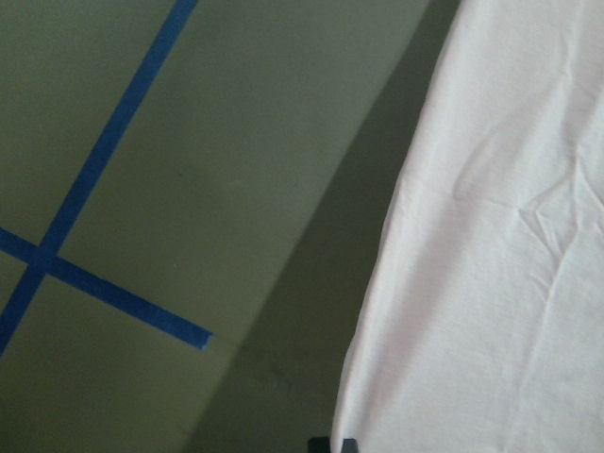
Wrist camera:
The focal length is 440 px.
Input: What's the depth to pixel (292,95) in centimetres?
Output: 22.9 centimeters.
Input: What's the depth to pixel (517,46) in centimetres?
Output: 23.5 centimeters.
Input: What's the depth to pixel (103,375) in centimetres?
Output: 21.6 centimeters.
